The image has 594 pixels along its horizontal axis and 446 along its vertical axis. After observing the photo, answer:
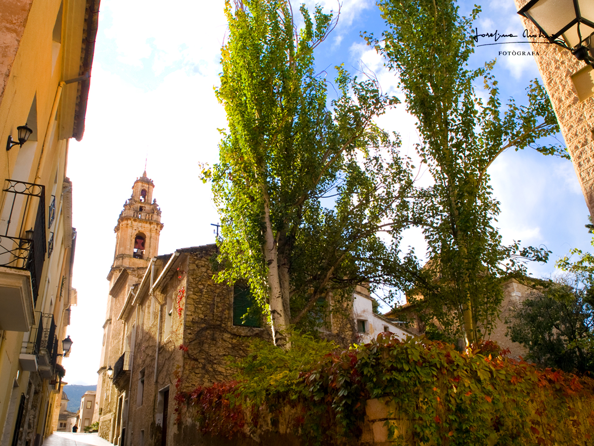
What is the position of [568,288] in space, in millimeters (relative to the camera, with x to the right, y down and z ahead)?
(8095, 1960, 12867)

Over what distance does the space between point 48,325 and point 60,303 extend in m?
6.46

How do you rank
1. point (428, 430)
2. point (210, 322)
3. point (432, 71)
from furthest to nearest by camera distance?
1. point (210, 322)
2. point (432, 71)
3. point (428, 430)

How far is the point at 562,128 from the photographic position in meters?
5.26

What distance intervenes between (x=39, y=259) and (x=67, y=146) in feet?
18.9

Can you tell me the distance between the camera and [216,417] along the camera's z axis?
8.50 metres

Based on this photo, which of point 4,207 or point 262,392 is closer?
point 4,207

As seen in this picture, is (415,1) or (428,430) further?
(415,1)

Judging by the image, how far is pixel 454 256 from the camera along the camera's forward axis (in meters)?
8.14

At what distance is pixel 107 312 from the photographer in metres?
39.7

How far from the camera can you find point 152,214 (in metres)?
40.8

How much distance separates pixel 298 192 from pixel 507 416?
6487 millimetres

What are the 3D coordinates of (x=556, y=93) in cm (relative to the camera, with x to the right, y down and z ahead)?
(326, -162, 542)

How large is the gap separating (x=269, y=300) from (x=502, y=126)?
6.12 m

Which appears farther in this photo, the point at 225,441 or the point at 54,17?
the point at 225,441

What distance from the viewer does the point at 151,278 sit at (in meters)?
16.1

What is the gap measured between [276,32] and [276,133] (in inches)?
106

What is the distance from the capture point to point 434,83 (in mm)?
9266

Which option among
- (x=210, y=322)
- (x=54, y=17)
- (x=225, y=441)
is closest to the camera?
(x=54, y=17)

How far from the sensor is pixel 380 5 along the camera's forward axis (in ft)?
34.1

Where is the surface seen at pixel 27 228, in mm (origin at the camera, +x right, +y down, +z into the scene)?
(-3705, 79, 5922)

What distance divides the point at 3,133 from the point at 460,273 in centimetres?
720

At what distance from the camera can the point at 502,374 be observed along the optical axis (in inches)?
194
